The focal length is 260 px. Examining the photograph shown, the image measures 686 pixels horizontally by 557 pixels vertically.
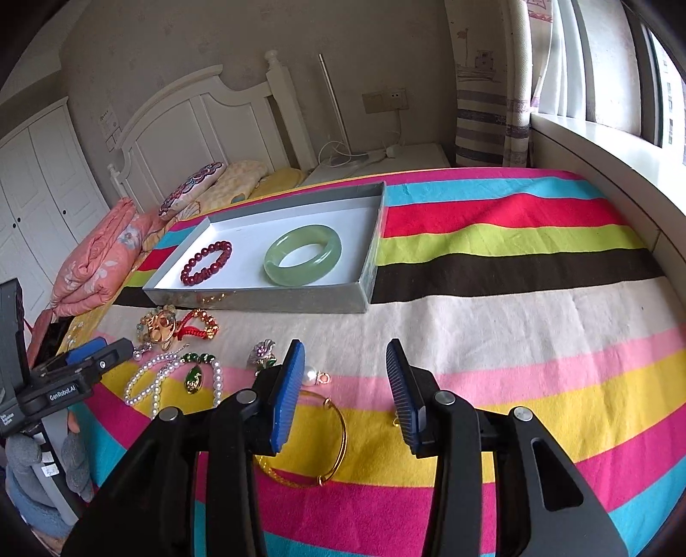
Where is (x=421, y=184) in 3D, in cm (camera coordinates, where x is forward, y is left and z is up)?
(33.0, -10.4, 13.4)

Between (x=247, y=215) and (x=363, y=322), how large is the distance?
26.5cm

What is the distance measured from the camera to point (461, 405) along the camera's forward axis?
0.230 feet

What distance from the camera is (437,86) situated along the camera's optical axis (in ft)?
2.465

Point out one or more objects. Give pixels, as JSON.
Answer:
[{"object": "thin gold bangle", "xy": [330, 441]}]

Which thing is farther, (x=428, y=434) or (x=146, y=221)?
(x=146, y=221)

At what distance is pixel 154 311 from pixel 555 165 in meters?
0.695

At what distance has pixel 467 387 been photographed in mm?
132

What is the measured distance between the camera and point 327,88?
2.552ft

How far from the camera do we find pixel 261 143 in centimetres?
102.1

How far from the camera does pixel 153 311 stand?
10.57 inches

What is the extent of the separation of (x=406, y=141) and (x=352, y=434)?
1.071m

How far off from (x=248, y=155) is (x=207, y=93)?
15.47 inches

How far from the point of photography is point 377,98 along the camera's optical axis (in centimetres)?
84.3

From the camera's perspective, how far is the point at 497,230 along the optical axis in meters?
0.219

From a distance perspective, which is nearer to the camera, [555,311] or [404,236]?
[555,311]

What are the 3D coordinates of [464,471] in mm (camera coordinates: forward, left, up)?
(46, -28, -45)

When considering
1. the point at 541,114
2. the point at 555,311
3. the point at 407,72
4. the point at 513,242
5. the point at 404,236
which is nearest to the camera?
the point at 555,311
